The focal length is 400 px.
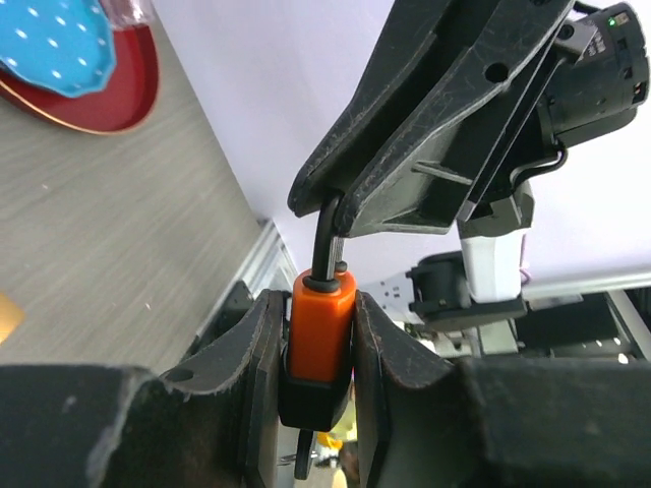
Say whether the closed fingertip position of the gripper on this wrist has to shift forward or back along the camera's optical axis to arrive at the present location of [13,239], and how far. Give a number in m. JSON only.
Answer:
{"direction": "forward", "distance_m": 0.248}

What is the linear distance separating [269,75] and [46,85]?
38.8 cm

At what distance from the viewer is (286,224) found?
0.93m

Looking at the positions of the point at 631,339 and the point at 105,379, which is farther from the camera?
the point at 631,339

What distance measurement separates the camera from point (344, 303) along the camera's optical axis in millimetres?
120

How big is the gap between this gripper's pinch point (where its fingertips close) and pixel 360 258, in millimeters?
804

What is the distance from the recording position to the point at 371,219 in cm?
13.1

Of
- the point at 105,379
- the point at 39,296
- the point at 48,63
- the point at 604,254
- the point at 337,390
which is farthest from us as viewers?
the point at 604,254

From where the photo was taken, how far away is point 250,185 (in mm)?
879

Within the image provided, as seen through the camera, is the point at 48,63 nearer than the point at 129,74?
Yes

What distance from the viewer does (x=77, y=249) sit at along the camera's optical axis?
46.0 cm

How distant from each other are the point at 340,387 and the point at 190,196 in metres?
0.61

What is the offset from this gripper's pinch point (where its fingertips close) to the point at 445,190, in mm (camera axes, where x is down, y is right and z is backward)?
(-41, 52, -14)

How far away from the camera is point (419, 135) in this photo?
12.3cm

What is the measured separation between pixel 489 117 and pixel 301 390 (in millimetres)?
120

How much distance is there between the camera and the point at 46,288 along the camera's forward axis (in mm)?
419

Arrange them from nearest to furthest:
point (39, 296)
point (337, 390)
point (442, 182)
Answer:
point (337, 390)
point (442, 182)
point (39, 296)

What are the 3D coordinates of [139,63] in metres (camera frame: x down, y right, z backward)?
(-0.277, -0.284, -0.600)

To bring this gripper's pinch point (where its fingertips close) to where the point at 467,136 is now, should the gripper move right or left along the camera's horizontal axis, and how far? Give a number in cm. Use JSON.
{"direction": "right", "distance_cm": 5.8}

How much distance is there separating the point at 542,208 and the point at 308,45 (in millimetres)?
540

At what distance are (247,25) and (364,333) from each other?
73.5cm

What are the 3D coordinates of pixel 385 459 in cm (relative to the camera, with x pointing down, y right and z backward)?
(3.8, 1.0, -7.1)

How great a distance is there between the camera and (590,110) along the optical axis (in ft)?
0.73

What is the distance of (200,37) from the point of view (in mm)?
713

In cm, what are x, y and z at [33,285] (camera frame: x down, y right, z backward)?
(4.0, -30.2, -40.6)

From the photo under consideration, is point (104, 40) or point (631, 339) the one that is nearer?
point (104, 40)

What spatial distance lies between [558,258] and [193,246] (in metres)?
0.73
